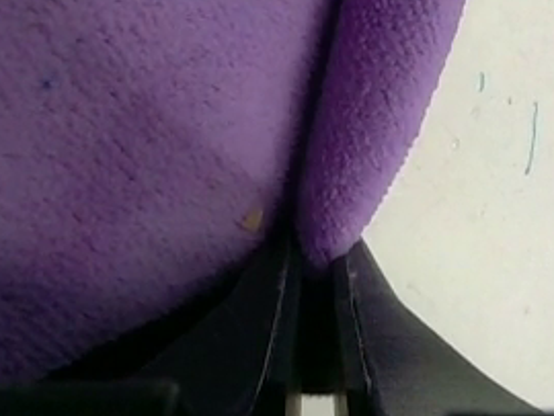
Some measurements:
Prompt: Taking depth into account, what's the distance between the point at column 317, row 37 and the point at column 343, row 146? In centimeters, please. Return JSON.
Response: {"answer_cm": 1.8}

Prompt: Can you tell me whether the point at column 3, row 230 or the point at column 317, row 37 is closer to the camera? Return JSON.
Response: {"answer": "point at column 3, row 230"}

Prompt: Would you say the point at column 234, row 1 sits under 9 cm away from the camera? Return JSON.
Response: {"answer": false}

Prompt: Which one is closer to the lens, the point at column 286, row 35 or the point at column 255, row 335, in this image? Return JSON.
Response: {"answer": "point at column 255, row 335"}

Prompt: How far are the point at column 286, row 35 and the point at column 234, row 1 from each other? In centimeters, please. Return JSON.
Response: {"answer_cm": 1.2}

